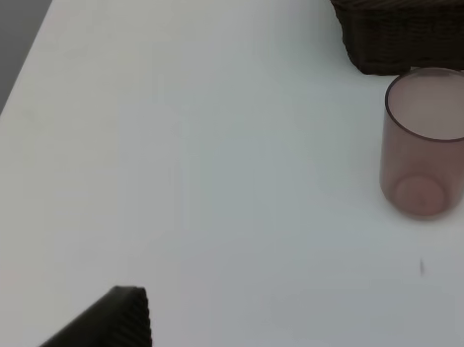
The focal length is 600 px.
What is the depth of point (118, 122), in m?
0.50
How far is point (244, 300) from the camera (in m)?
0.40
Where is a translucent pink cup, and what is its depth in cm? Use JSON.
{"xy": [439, 109], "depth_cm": 40.7}
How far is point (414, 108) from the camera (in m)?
0.40
